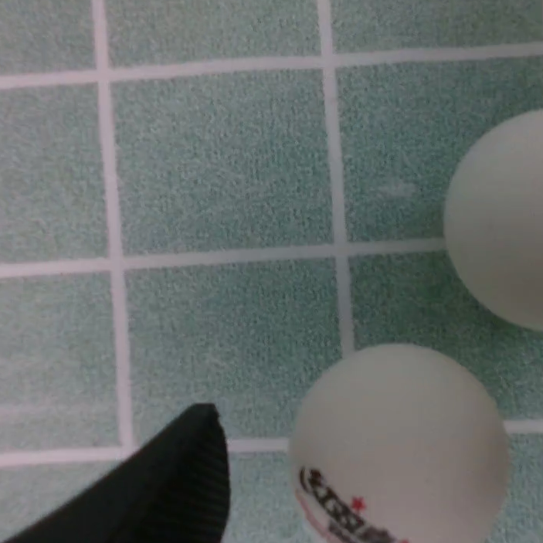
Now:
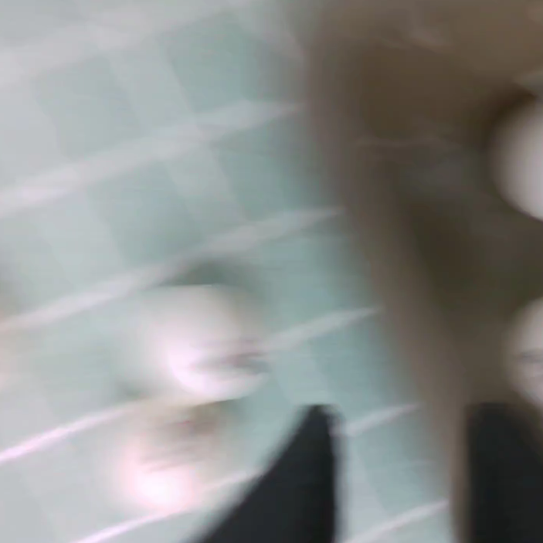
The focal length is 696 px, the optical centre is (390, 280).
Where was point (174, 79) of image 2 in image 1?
out of view
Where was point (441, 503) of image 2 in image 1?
out of view
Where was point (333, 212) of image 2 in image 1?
out of view
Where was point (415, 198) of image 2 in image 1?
out of view
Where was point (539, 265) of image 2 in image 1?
out of view
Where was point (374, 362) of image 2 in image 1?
out of view
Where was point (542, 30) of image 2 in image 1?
out of view
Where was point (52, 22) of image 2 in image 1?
out of view
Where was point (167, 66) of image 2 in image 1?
out of view
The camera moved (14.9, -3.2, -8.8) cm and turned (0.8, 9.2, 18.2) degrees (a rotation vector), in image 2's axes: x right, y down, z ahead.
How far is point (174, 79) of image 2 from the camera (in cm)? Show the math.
Match in image 1: out of view, so can't triangulate
Depth by eye ≈ 24.7 cm
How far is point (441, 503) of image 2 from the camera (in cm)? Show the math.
Match in image 1: out of view, so can't triangulate
Depth by eye ≈ 26.8 cm
